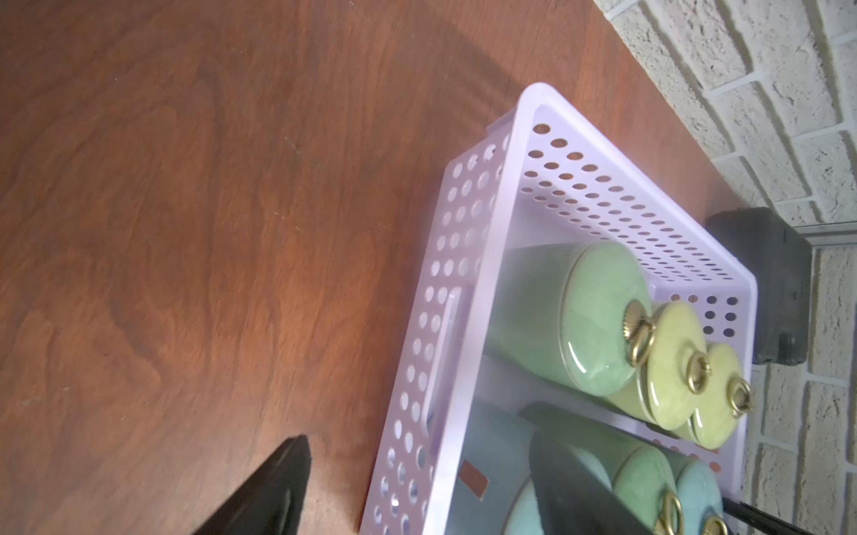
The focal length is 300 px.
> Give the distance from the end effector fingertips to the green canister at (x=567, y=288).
That's about 9.8 centimeters.
